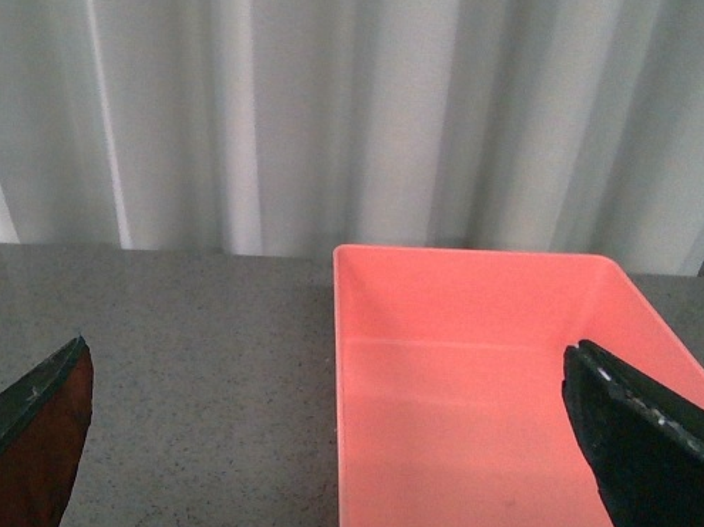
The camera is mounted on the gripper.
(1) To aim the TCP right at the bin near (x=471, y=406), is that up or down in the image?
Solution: Move down in the image.
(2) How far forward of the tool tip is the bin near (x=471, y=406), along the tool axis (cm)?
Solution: Something like 25.9 cm.
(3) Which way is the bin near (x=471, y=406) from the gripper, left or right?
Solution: The bin near (x=471, y=406)? right.
